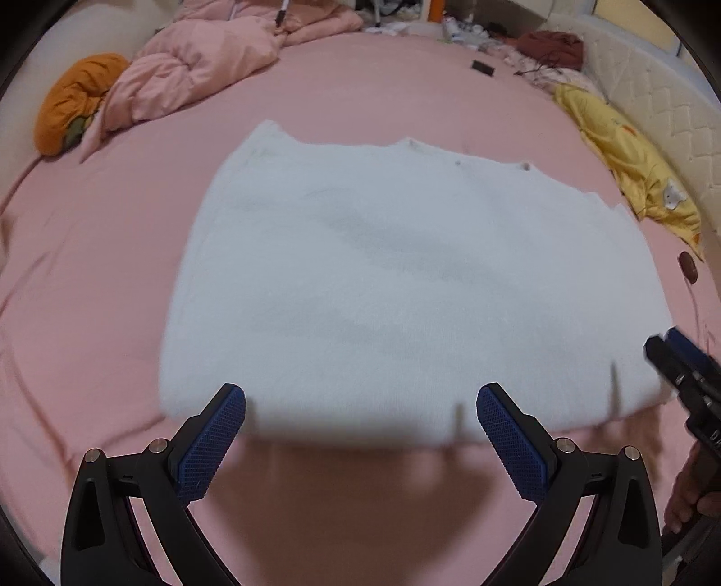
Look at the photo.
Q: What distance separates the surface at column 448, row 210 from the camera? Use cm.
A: About 21.5 centimetres.
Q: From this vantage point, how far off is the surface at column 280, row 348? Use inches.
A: About 5.4 inches.
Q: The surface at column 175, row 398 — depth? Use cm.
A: About 12.0 centimetres.
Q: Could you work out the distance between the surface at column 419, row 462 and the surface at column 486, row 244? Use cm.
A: About 16.4 centimetres.
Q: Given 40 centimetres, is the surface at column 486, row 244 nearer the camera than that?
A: Yes.
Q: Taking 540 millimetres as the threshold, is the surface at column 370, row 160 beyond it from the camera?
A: No.
